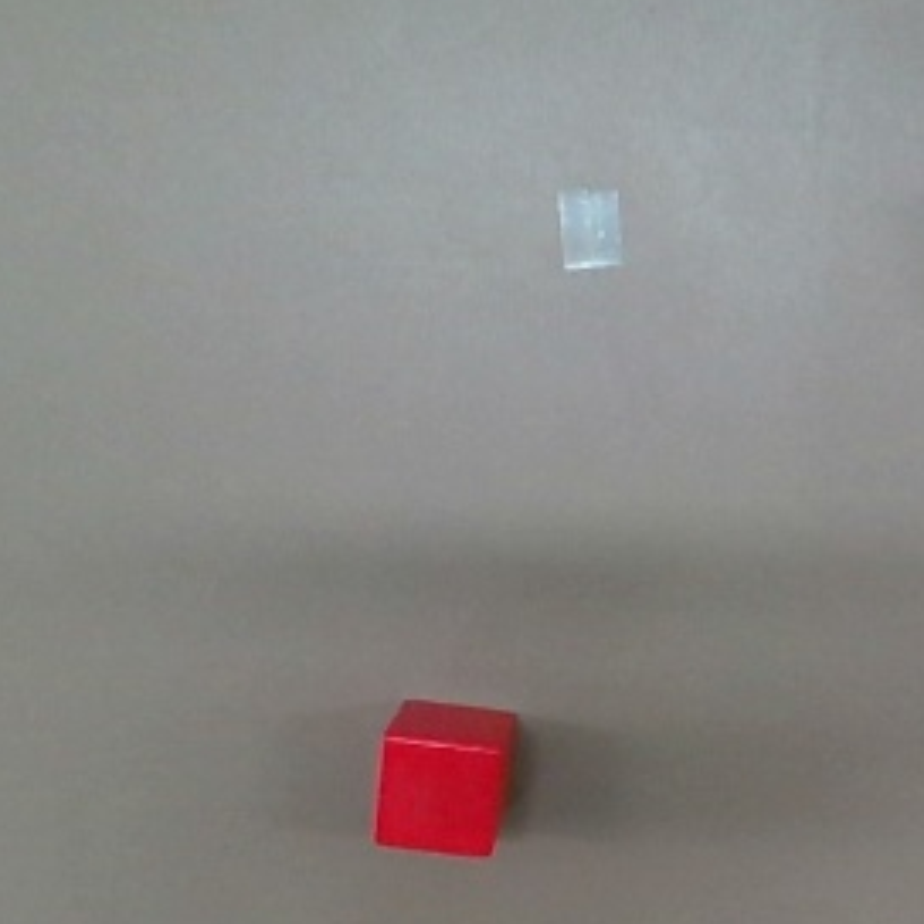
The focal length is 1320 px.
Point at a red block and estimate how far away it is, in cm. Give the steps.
Position in the image: (446, 752)
Opposite edges: (434, 849), (453, 704)
Size in the image = sqrt((453 - 434)**2 + (849 - 704)**2) = 146 px
Real size ~ 6.1 cm
Depth = focal length * real size / size in the image = 1320 * 6.1 / 146 = 55.2 cm
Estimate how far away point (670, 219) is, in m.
0.53
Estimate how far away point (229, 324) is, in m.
0.54
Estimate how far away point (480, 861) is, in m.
0.59
